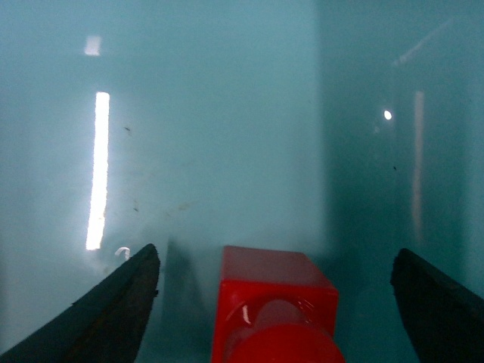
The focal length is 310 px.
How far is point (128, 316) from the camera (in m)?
0.08
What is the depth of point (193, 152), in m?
0.11
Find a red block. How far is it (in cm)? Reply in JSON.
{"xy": [273, 302], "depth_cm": 7.7}
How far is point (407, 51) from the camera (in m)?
0.12
